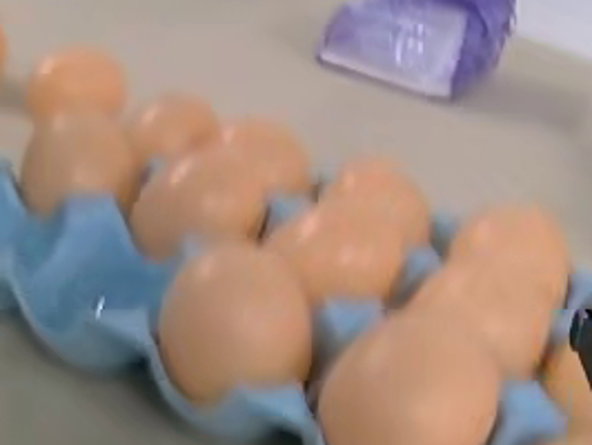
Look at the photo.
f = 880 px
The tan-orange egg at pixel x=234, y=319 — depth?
22.0 cm

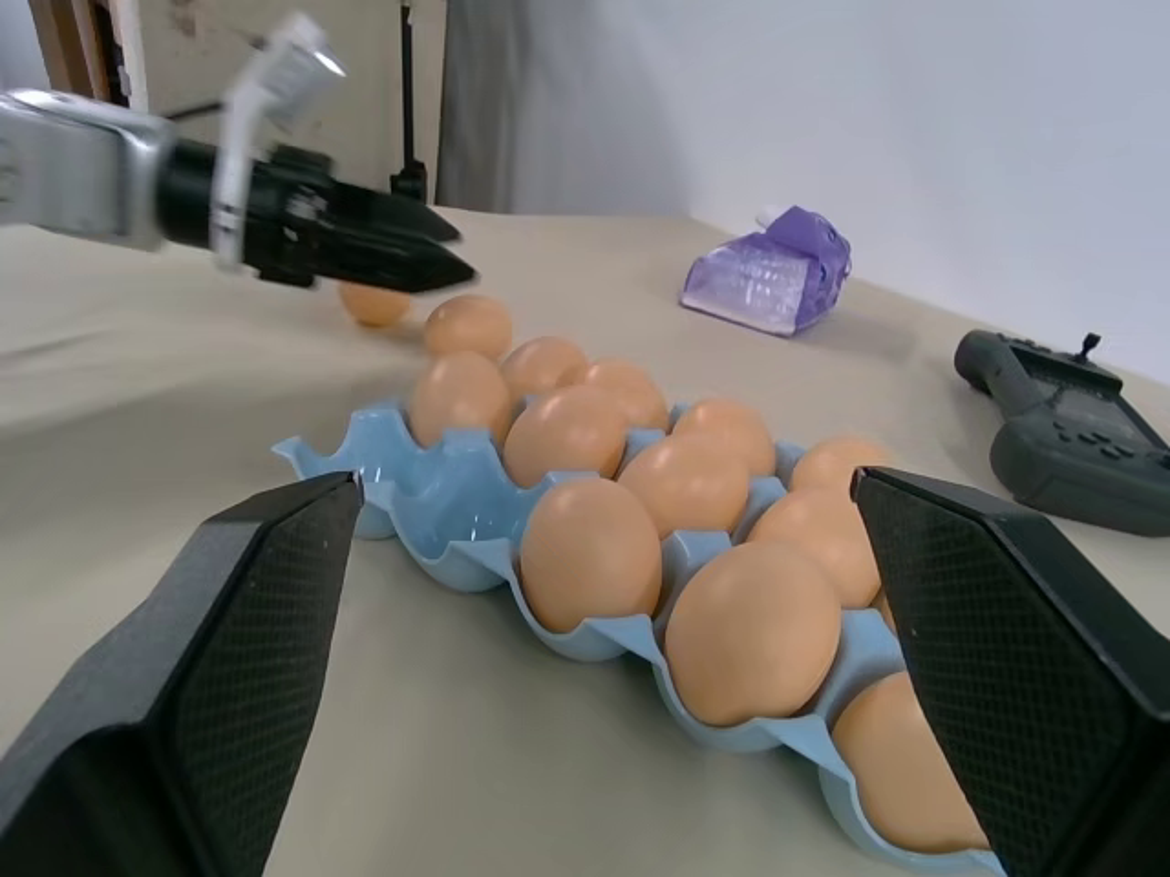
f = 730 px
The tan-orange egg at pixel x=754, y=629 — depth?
17.8 cm

